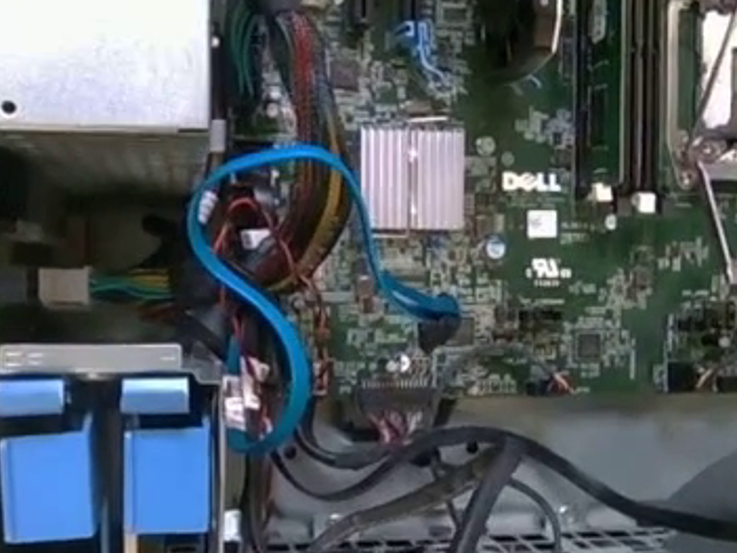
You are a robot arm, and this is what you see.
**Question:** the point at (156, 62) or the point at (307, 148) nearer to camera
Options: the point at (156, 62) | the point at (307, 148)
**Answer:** the point at (156, 62)

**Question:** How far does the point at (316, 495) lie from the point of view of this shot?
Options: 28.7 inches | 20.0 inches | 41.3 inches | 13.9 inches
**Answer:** 13.9 inches

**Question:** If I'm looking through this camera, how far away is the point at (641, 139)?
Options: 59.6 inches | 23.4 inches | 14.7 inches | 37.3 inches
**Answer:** 14.7 inches

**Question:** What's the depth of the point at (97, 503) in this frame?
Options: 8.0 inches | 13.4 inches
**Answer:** 8.0 inches

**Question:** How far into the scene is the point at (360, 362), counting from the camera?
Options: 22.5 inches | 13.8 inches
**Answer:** 13.8 inches

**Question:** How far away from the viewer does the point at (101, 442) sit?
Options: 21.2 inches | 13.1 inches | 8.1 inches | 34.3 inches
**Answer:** 8.1 inches

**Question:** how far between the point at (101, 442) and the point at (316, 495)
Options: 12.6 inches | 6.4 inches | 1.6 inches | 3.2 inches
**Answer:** 6.4 inches

